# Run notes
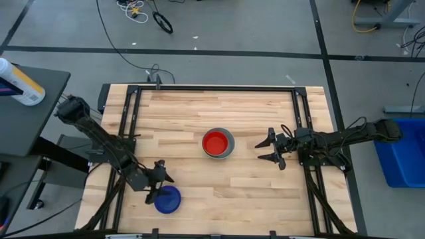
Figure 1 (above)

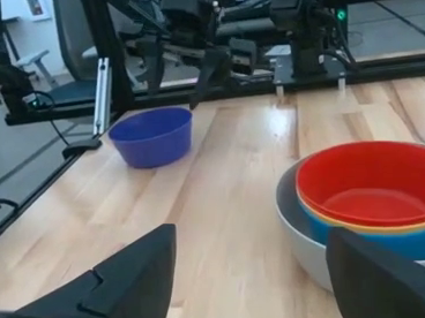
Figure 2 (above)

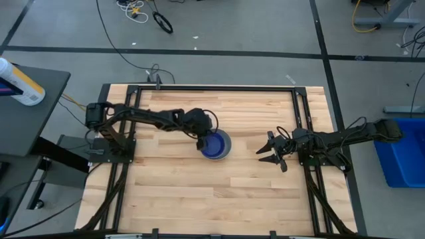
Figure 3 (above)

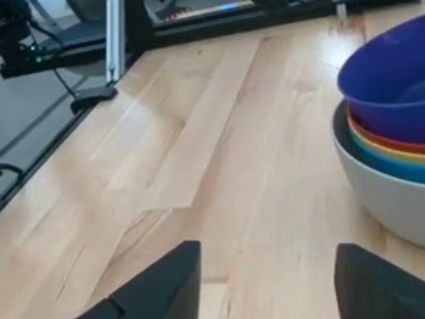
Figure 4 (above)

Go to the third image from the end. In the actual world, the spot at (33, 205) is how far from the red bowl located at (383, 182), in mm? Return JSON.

{"answer_mm": 396}

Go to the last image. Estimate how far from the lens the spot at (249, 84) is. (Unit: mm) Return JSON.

{"answer_mm": 518}

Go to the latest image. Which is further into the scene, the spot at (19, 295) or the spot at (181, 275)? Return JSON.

{"answer": "spot at (19, 295)"}

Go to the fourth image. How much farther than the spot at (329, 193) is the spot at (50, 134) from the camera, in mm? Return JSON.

{"answer_mm": 240}

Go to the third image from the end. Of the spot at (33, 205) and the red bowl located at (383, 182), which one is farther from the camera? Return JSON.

{"answer": "spot at (33, 205)"}

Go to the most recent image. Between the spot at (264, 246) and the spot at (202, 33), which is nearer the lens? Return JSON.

{"answer": "spot at (264, 246)"}

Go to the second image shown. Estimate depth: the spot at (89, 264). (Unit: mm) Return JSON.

{"answer_mm": 341}

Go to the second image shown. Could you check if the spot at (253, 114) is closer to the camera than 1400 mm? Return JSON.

{"answer": true}

